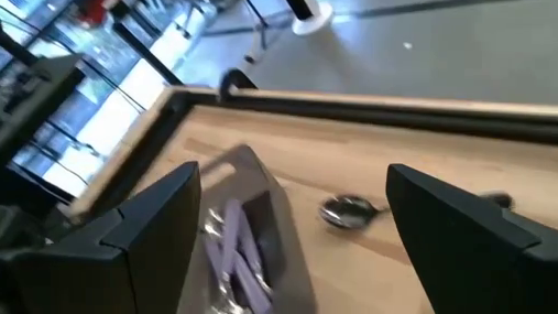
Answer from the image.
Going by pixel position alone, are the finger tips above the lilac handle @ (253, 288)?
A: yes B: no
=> A
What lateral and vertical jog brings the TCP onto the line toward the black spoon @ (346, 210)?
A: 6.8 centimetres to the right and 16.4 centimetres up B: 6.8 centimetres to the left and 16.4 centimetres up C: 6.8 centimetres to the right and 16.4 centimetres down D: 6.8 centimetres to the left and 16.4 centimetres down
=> C
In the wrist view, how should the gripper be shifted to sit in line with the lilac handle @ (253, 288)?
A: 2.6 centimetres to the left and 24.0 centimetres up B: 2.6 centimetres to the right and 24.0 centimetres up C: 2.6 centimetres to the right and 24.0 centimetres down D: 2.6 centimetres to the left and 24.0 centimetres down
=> D
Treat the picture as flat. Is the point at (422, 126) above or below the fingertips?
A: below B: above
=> B
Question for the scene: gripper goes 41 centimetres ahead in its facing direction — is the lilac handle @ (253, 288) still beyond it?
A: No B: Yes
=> A
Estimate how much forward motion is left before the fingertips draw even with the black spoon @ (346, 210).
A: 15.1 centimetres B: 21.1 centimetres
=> B
